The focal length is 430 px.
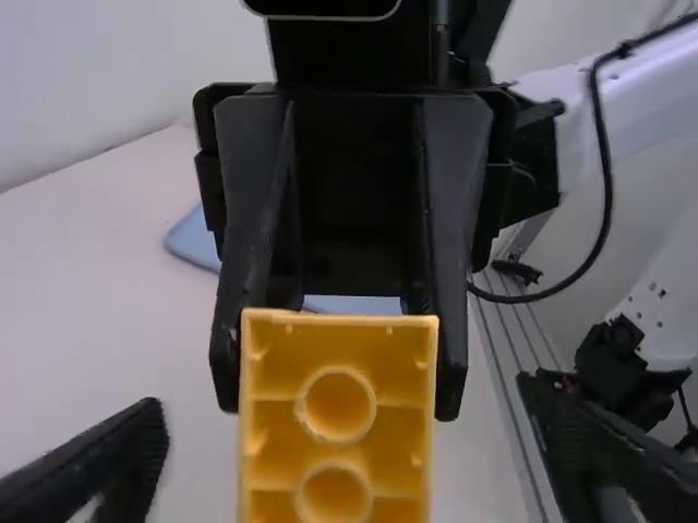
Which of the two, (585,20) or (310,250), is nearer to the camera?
(310,250)

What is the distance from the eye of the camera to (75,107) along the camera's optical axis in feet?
1.941

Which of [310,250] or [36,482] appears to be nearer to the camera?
[36,482]

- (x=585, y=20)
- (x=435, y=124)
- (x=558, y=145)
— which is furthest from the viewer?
(x=585, y=20)

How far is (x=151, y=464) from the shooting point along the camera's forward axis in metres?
0.086

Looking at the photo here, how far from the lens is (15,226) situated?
1.510ft

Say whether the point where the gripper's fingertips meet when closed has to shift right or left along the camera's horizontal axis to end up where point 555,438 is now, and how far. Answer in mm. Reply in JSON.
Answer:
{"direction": "right", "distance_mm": 42}

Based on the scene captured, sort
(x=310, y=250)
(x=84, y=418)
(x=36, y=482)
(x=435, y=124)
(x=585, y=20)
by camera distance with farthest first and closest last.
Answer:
(x=585, y=20), (x=84, y=418), (x=310, y=250), (x=435, y=124), (x=36, y=482)

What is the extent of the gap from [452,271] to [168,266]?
50.2 centimetres

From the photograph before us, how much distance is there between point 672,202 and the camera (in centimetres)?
86.4

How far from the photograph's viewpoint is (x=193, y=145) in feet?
2.781

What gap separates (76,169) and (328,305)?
0.412 m

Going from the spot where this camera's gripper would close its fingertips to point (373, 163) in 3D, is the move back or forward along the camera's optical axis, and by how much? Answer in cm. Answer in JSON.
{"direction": "forward", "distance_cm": 3.4}

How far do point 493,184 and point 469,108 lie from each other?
0.122 feet

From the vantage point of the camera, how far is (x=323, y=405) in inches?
2.54

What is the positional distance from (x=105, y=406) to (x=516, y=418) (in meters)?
0.471

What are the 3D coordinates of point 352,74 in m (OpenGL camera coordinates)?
(-0.002, 0.060, -0.133)

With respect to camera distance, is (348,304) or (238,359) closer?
(238,359)

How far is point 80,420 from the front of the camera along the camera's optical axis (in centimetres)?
32.4

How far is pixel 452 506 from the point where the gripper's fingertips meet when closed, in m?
0.378

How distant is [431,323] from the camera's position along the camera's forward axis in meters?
0.065

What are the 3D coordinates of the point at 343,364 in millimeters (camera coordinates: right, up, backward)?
(-2, -15, -65)

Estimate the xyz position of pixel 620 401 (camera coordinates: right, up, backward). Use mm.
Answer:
(255, -133, -411)

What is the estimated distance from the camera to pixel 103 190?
589 mm

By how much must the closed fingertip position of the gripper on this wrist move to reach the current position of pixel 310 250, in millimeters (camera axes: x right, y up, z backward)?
(-16, 40, -47)

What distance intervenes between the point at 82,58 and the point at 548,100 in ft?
2.013

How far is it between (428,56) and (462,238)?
7.6 cm
